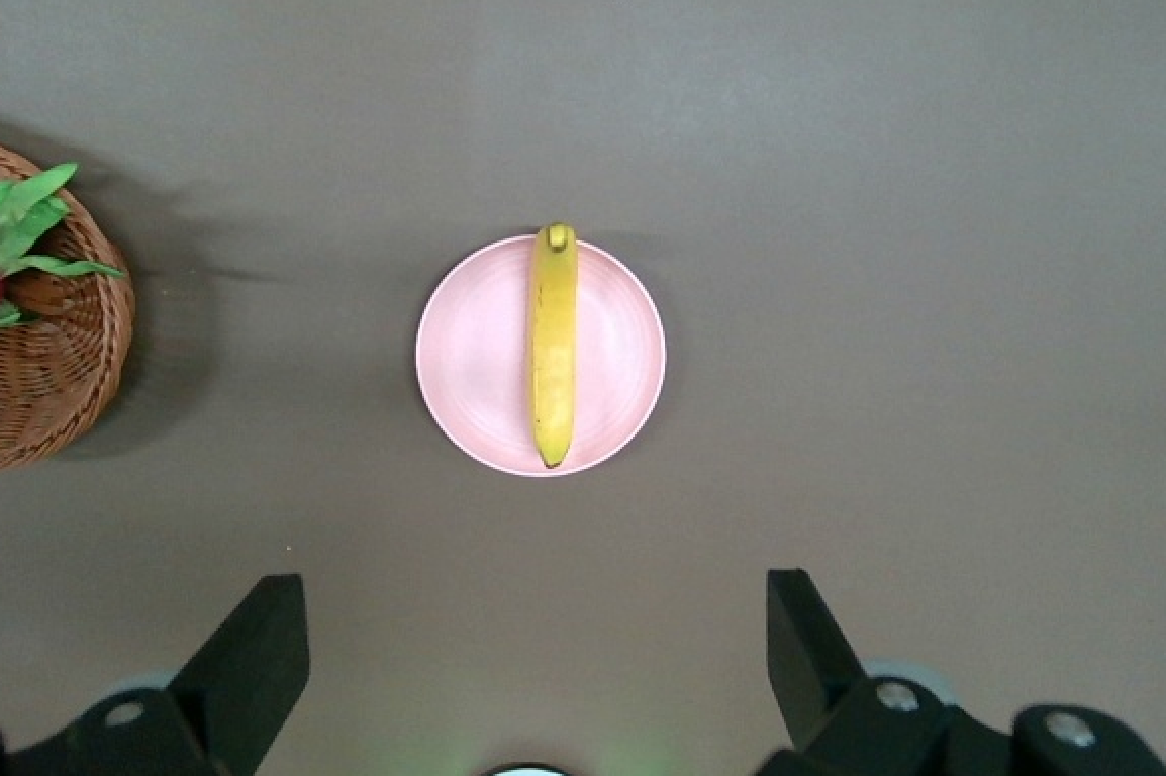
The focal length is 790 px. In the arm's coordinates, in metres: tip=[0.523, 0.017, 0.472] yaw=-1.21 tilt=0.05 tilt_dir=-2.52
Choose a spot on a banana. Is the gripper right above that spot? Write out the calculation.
Banana: at (554, 267)
Spot straight below the gripper: (560, 288)
Error right in the picture ≈ -0.004 m
Error up in the picture ≈ 0.015 m
Picture right, in the arm's axes = (cos(yaw), sin(yaw)) = (cos(-1.21), sin(-1.21)) = (0.353, -0.936)
Picture up, in the arm's axes = (-sin(yaw), cos(yaw)) = (0.936, 0.353)
Move = error right × picture right + error up × picture up = -0.004 × (0.353, -0.936) + 0.015 × (0.936, 0.353) = (0.013, 0.009) m
New position = tip + move = (0.523, 0.017) + (0.013, 0.009) = (0.536, 0.026) m
Length of the move = √(0.013² + 0.009²) = 0.016 m
Lined up (within 0.02 m)? 0.016 < 0.02, so yes
